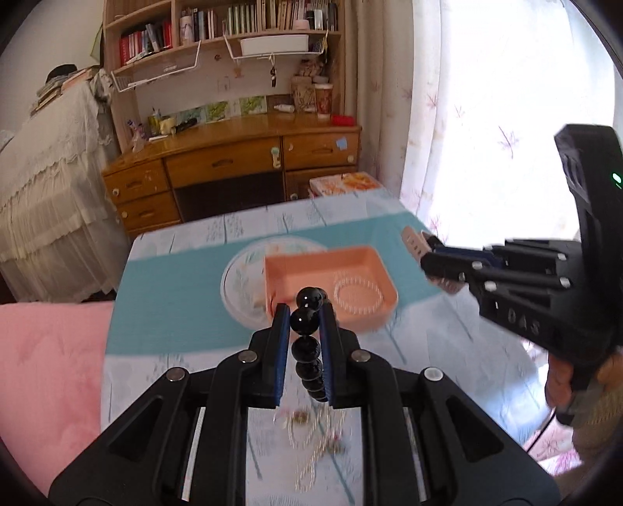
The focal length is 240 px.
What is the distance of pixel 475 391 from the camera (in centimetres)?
21.6

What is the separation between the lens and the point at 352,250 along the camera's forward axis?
1.239ft

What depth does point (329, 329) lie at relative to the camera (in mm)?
96

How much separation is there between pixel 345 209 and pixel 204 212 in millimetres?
749

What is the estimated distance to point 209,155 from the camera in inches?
33.79

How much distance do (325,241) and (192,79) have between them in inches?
51.09

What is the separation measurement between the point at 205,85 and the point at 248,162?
69.9 centimetres

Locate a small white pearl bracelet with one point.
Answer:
(358,292)

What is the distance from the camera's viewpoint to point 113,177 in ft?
2.523

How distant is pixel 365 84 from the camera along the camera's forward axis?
0.840 metres

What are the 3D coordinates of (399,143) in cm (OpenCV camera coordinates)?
(34.5, -37.3, 77.9)

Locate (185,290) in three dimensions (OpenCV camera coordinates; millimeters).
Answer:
(-205, 80, 370)

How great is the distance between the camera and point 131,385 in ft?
0.755

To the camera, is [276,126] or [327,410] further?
[276,126]

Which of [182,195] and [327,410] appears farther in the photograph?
[182,195]

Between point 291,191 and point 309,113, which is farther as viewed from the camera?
point 309,113

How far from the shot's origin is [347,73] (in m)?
0.907

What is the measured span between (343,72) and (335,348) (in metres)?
1.237
